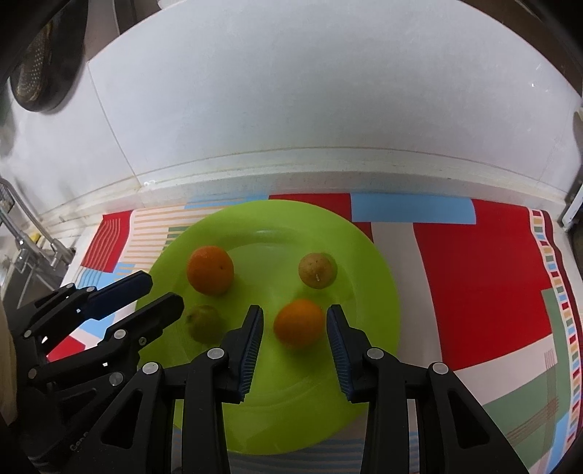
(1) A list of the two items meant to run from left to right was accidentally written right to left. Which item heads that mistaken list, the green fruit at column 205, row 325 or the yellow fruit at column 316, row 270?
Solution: the yellow fruit
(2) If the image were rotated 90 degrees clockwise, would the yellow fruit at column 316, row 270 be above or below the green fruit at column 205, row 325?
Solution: below
